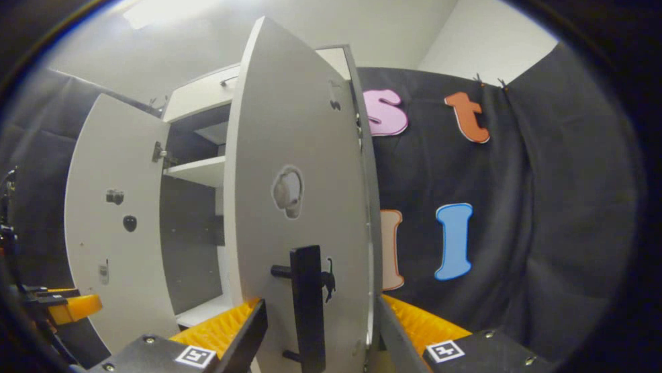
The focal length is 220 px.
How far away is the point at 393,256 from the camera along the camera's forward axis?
667 mm

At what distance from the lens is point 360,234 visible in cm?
31.9

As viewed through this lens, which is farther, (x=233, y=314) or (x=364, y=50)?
(x=364, y=50)

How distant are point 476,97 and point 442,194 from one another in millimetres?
564

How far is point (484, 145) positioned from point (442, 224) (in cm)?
40.5

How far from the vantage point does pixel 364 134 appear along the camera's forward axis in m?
0.375

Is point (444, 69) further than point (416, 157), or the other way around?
point (444, 69)

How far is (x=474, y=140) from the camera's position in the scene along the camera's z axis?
0.697 metres

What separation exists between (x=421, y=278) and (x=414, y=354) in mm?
700

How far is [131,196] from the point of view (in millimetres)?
339

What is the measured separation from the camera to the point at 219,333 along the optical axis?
0.261 feet

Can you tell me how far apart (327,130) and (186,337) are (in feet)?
0.951

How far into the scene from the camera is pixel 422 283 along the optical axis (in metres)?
0.642

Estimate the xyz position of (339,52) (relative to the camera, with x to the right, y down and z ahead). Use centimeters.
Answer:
(2.8, -38.0, 44.5)

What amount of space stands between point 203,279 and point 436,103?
3.698ft

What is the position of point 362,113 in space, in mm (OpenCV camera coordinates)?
(60, -156, 387)

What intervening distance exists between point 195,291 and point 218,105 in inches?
24.63

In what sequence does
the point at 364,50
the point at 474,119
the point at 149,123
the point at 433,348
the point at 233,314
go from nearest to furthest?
the point at 433,348 → the point at 233,314 → the point at 149,123 → the point at 474,119 → the point at 364,50

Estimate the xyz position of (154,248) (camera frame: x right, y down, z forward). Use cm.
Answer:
(-44.2, 16.2, 39.0)

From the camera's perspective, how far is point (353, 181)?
0.331 meters

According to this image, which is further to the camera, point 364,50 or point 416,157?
point 364,50

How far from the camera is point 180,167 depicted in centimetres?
47.3

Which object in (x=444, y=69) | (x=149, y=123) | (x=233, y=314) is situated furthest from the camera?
(x=444, y=69)
